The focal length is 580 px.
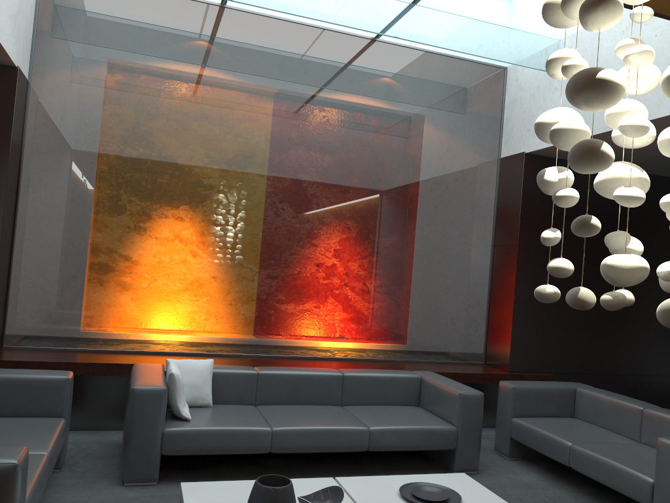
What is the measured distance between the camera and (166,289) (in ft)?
18.5

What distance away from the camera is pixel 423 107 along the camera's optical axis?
650cm

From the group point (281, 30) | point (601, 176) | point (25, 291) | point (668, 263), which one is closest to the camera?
point (668, 263)

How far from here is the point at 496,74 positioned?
6808 mm

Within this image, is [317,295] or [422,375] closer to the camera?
[422,375]

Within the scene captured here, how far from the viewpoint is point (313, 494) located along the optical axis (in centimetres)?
341

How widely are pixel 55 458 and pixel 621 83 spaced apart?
11.6 ft

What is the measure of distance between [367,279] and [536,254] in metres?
1.89

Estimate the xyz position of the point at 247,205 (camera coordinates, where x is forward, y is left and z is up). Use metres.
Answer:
(5.88, 0.89, 0.46)

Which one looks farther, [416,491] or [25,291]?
[25,291]

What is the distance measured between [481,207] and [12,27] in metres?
4.93

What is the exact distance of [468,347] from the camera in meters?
6.68

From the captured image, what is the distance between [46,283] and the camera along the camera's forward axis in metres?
5.30

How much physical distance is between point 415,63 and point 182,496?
500 cm

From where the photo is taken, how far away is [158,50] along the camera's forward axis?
562 centimetres

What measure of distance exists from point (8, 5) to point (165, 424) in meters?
3.34

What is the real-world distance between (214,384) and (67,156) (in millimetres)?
2548

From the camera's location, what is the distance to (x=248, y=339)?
5.88 meters

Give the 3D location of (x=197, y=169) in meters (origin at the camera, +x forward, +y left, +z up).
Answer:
(5.73, 1.35, 0.80)

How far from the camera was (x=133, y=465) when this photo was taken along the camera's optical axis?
3.85m

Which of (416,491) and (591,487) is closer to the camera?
(416,491)

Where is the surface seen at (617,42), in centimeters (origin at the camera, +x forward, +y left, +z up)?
(522, -255, 188)

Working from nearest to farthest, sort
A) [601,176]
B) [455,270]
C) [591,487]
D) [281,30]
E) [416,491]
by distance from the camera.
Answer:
[601,176], [416,491], [591,487], [281,30], [455,270]
